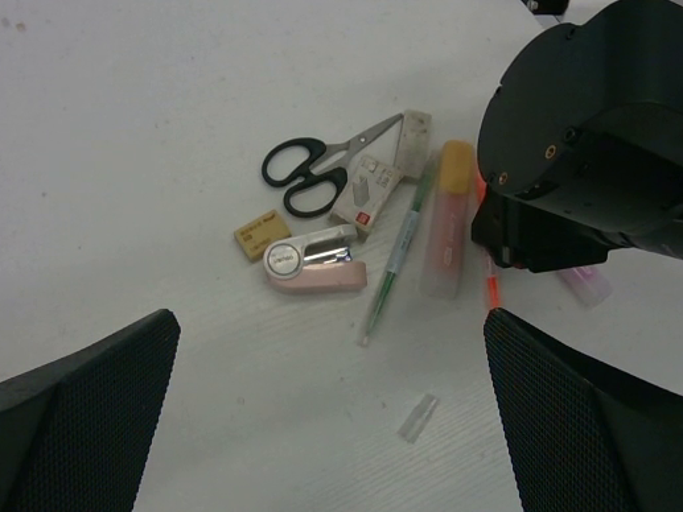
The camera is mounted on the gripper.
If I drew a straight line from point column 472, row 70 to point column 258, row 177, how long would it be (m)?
Roughly 0.194 m.
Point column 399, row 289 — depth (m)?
Roughly 0.355 m.
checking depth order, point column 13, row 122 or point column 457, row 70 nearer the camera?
Point column 13, row 122.
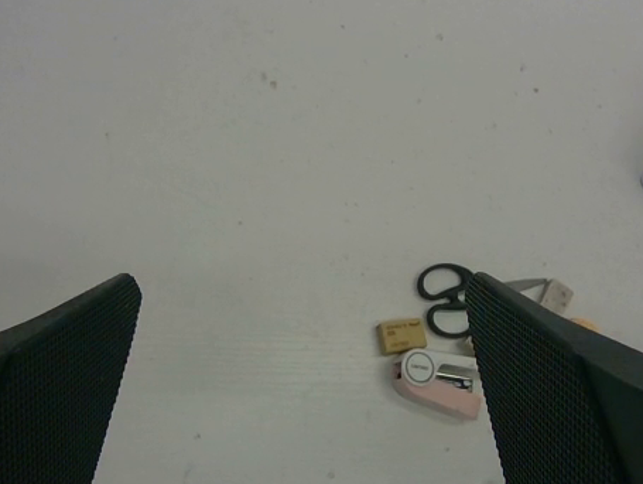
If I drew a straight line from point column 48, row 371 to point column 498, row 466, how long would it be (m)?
Roughly 0.371 m.
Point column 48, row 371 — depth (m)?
Roughly 0.104 m.
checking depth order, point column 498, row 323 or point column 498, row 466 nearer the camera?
Point column 498, row 323.
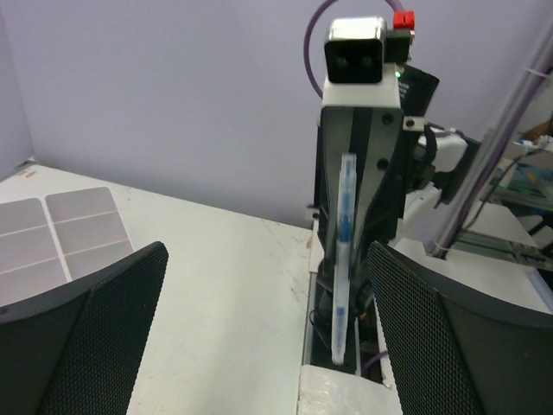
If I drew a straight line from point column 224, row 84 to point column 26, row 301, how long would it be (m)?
Roughly 0.674 m.
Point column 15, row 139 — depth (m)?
Roughly 0.791 m.
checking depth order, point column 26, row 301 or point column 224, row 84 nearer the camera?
Point column 26, row 301.
